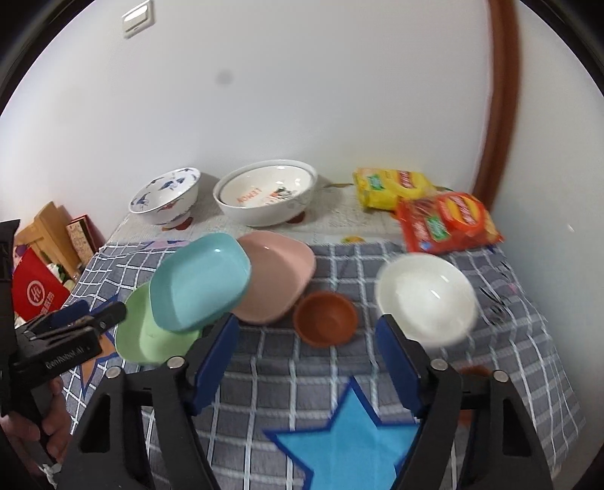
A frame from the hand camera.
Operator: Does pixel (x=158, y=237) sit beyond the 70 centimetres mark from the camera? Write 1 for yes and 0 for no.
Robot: 0
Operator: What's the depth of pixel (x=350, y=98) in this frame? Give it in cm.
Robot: It's 38.7 centimetres away.
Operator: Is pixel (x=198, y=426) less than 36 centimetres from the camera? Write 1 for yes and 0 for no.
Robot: 1
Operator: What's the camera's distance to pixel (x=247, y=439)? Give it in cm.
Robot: The camera is 17.9 centimetres from pixel (x=247, y=439).
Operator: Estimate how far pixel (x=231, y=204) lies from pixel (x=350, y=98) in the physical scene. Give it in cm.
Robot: I'd say 32.5 centimetres.
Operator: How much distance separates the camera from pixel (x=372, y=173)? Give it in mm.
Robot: Depth: 424 millimetres.
